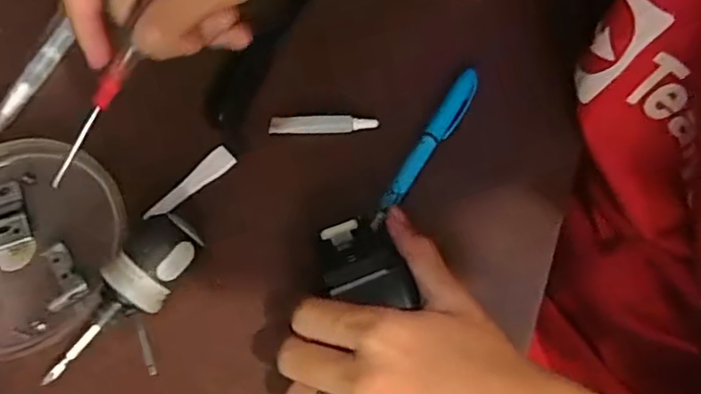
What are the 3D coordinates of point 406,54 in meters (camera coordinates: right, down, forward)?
(0.045, -0.115, 0.472)

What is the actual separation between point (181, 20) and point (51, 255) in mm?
172

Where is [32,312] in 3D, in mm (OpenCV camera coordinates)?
(-187, 68, 344)

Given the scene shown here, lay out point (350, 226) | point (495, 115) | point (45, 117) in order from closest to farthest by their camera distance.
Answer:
point (350, 226), point (45, 117), point (495, 115)

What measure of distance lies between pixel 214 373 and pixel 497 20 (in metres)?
0.336

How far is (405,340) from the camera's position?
0.258 metres

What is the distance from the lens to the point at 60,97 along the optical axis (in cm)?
40.5

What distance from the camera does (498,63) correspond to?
18.81 inches

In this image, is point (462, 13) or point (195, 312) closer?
point (195, 312)

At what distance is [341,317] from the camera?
0.887 ft

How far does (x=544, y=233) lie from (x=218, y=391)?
20.9 centimetres

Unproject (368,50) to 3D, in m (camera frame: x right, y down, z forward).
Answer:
(0.015, -0.117, 0.466)

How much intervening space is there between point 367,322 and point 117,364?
16.0 cm

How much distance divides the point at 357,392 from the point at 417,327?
3.9cm

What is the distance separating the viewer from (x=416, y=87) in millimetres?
484

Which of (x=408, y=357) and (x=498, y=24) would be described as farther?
(x=498, y=24)

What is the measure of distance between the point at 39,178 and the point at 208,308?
5.54 inches

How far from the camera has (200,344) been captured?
1.106 feet

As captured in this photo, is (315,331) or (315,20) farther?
(315,20)

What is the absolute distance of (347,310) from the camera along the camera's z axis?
10.82 inches

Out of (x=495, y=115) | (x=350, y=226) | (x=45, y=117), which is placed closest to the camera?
(x=350, y=226)

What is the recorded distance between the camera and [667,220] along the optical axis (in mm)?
343

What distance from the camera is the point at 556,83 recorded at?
48.1 cm
